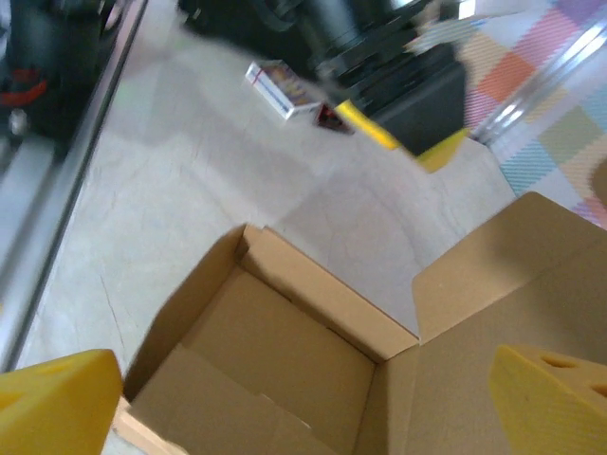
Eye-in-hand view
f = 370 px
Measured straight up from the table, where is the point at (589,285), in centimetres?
Its height is 18.1cm.
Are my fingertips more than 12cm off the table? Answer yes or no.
Yes.
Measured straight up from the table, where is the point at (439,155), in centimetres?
Its height is 16.7cm.
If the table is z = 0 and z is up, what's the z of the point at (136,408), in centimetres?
It's 5.5cm up.
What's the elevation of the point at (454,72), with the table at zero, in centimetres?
Its height is 20.5cm.
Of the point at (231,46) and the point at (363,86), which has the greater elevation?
The point at (363,86) is higher.
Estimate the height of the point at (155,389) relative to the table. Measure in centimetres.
It's 5.1cm up.
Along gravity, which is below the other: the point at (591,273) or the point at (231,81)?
It's the point at (231,81).
